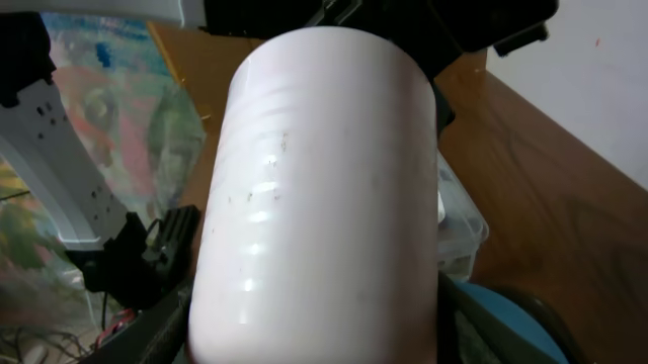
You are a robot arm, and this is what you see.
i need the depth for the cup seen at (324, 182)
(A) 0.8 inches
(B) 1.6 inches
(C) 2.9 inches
(C) 2.9 inches

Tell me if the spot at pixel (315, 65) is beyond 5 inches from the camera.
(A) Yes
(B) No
(B) No

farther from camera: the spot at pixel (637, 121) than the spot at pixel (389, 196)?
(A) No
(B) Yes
(B) Yes

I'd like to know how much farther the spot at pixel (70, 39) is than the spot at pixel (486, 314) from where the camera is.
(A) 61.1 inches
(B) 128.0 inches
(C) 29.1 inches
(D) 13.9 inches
(C) 29.1 inches

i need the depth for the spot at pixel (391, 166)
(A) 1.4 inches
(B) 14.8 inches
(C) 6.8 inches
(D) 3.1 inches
(D) 3.1 inches

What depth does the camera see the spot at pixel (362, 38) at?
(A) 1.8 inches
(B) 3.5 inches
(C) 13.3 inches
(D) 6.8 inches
(B) 3.5 inches

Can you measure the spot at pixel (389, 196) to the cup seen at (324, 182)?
0.6 inches.

